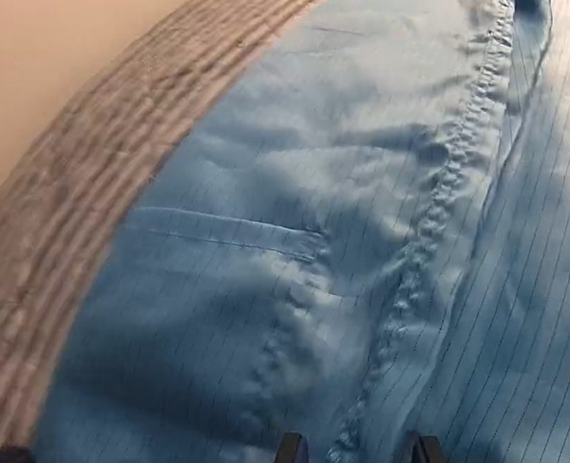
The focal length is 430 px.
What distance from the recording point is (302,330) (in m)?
0.13

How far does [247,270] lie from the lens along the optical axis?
6.05 inches

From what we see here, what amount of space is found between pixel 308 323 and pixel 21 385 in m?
0.15

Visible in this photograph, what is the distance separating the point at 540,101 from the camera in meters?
0.16

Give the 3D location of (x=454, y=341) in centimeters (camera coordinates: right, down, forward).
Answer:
(4.8, 3.0, 11.3)

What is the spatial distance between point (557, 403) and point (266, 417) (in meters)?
0.09

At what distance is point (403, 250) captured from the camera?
0.14m

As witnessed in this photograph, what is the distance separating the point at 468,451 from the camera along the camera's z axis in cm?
9.5

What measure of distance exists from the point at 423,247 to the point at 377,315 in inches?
1.08

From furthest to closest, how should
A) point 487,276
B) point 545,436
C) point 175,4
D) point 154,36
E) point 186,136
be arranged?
point 175,4, point 154,36, point 186,136, point 487,276, point 545,436

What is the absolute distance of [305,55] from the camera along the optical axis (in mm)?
243

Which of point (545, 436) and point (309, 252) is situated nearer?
point (545, 436)

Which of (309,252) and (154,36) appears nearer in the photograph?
(309,252)

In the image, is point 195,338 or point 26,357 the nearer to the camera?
point 195,338

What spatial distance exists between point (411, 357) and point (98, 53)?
52.5 cm

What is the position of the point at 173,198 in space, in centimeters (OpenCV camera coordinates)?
(-5.2, -1.7, 19.8)

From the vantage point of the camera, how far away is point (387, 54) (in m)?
0.22

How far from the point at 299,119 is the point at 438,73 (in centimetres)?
7.0

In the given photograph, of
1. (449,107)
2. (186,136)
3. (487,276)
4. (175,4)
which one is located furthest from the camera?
(175,4)

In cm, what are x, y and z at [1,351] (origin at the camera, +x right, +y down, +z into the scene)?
(-16.3, 5.6, 20.0)

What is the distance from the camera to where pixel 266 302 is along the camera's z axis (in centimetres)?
14.2

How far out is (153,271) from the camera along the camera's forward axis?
0.17 m

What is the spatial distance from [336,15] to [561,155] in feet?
0.62
